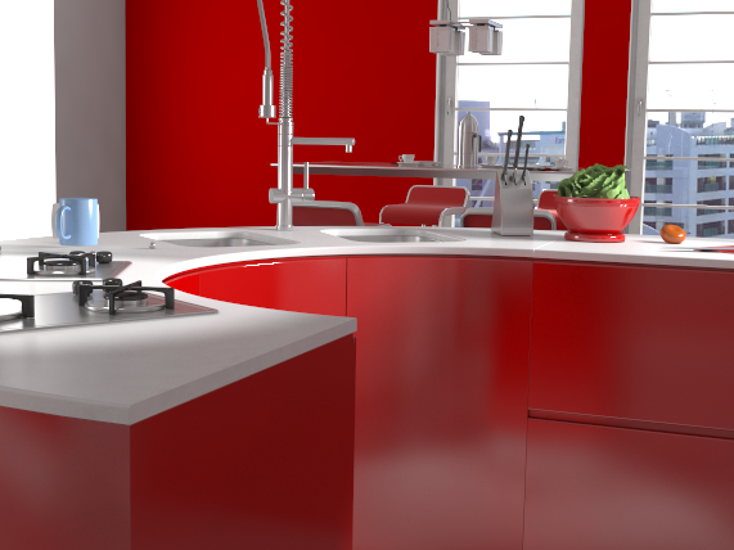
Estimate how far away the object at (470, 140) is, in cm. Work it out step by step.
Edges: (469, 112), (469, 168)
Physical size ≈ 28.9 cm
Apparent size = 168 - 112 = 56 px
Focal length ≈ 1140 px
Depth = focal length * physical size / apparent size = 1140 * 28.9 / 56 = 588.3 cm
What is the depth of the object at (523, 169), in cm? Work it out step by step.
Edges: (500, 171), (552, 168)
Physical size ≈ 24.9 cm
Apparent size = sqrt((552 - 500)^2 + (171 - 168)^2) = 52 px
Depth = focal length * physical size / apparent size = 1140 * 24.9 / 52 = 545.9 cm
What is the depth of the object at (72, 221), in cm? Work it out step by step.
Edges: (51, 221), (99, 221)
Physical size ≈ 11.0 cm
Apparent size = 99 - 51 = 48 px
Depth = focal length * physical size / apparent size = 1140 * 11.0 / 48 = 261.2 cm
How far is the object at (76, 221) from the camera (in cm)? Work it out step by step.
Edges: (76, 197), (76, 245)
Physical size ≈ 10.3 cm
Apparent size = 245 - 197 = 48 px
Depth = focal length * physical size / apparent size = 1140 * 10.3 / 48 = 244.6 cm
